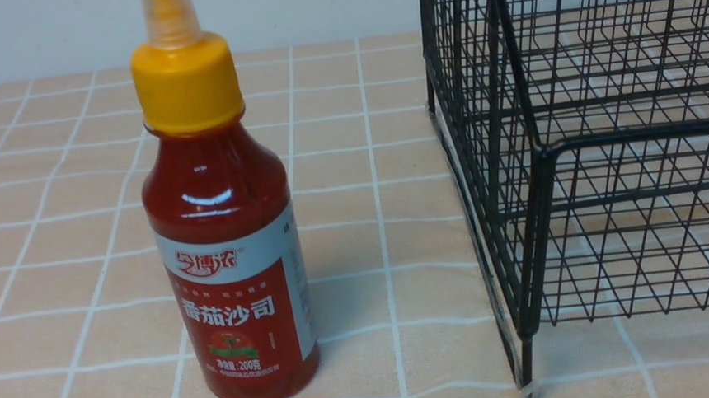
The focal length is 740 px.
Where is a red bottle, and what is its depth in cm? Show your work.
Location: (217, 205)
Opposite edges: (148, 215), (285, 169)
Span in the image = sqrt((285 - 148)^2 + (215 - 169)^2) = 145 px
True span: about 4.9 cm
Distance = focal length * true span / span in the image = 740 * 4.9 / 145 = 25.0 cm
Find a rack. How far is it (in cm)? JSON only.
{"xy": [660, 110], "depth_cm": 44.4}
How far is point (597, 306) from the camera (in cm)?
33.2
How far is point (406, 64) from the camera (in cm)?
52.8
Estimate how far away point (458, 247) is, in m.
0.370
